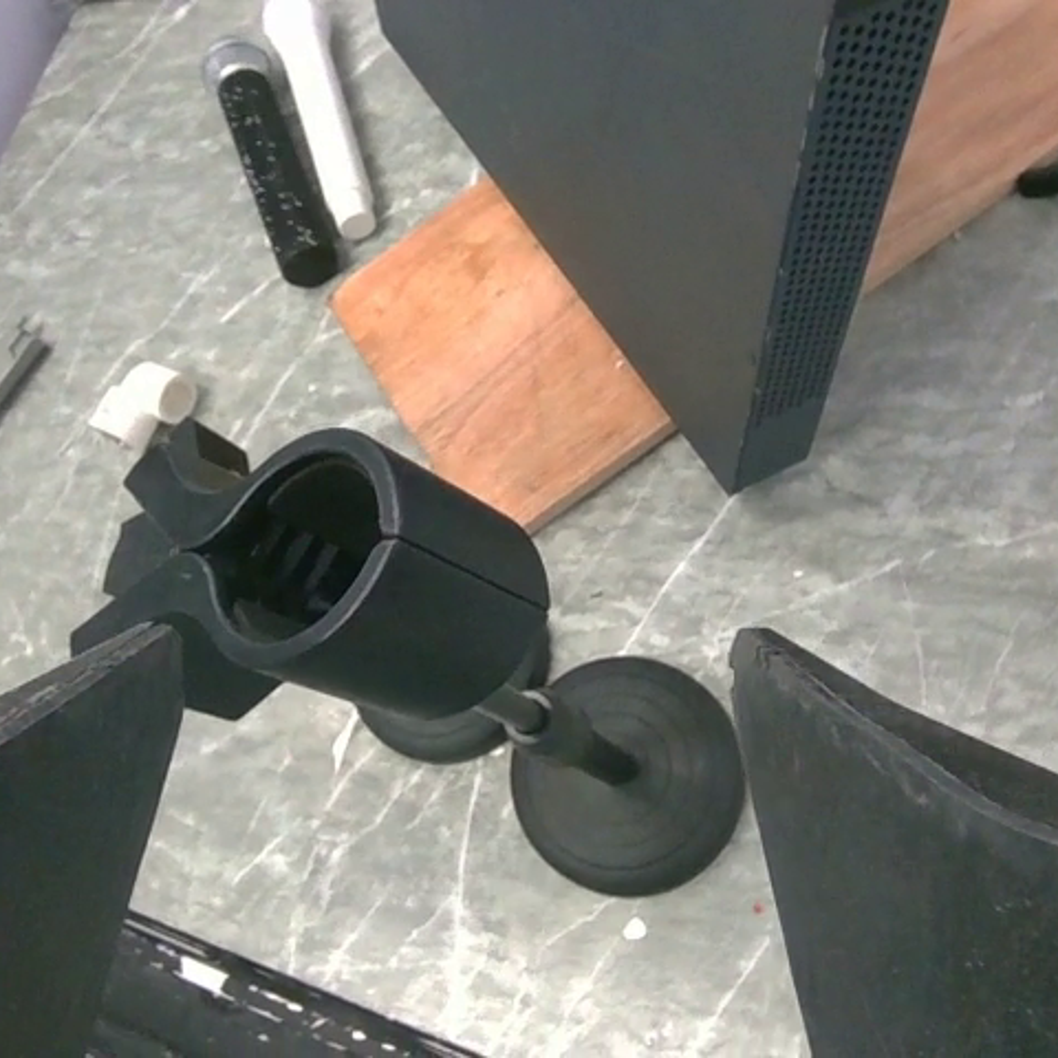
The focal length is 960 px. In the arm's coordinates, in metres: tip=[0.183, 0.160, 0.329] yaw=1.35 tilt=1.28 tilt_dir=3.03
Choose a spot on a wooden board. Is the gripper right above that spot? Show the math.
Wooden board: pixel (530, 413)
Going straight down, the gripper lands at: (489, 669)
Error right in the image ≈ -0.088 m (as if seen from straight overhead; perspective puts the point's pixel right of the landing spot)
Error up in the image ≈ 0.220 m
Image right, in the arm's axes = (cos(yaw), sin(yaw)) = (cos(1.35), sin(1.35)) = (0.219, 0.976)
Image up, in the arm's axes = (-sin(yaw), cos(yaw)) = (-0.976, 0.219)
Move = error right × image right + error up × image up = -0.088 × (0.219, 0.976) + 0.220 × (-0.976, 0.219) = (-0.234, -0.038) m
Goal = tip + move = (0.183, 0.160) + (-0.234, -0.038) = (-0.051, 0.122) m
Length of the move = √((-0.234)² + (-0.038)²) = 0.237 m
Lined up (within 0.02 m)? 0.237 ≥ 0.02, so no
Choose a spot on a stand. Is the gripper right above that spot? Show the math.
Stand: pixel (272, 574)
Going straight down, the gripper lands at: (489, 669)
Error right in the image ≈ -0.049 m
Error up in the image ≈ 0.025 m
Image right, in the arm's axes = (cos(yaw), sin(yaw)) = (cos(1.35), sin(1.35)) = (0.219, 0.976)
Image up, in the arm's axes = (-sin(yaw), cos(yaw)) = (-0.976, 0.219)
Move = error right × image right + error up × image up = -0.049 × (0.219, 0.976) + 0.025 × (-0.976, 0.219) = (-0.035, -0.042) m
Goal = tip + move = (0.183, 0.160) + (-0.035, -0.042) = (0.148, 0.118) m
Length of the move = √((-0.035)² + (-0.042)²) = 0.055 m
Lined up (within 0.02 m)? 0.055 ≥ 0.02, so no
